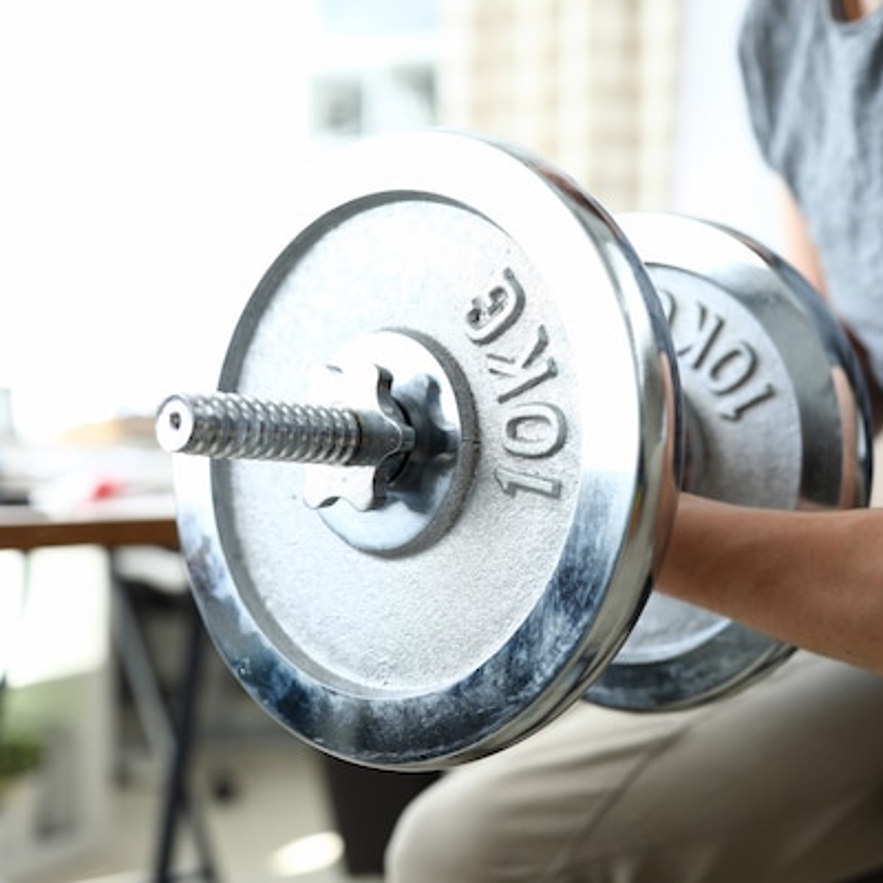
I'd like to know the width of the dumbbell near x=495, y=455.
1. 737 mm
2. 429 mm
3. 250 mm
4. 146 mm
3
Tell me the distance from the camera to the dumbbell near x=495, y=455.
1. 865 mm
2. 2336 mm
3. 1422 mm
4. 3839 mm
1
